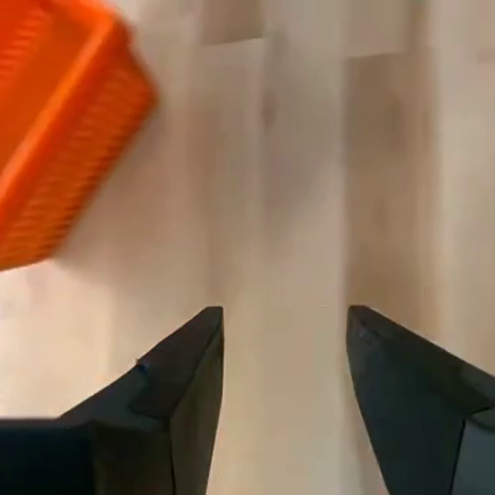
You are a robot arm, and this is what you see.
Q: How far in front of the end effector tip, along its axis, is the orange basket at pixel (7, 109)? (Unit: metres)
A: 0.209 m.
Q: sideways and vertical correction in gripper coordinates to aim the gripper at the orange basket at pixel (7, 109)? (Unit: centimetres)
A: 17.2 cm left, 4.4 cm up.
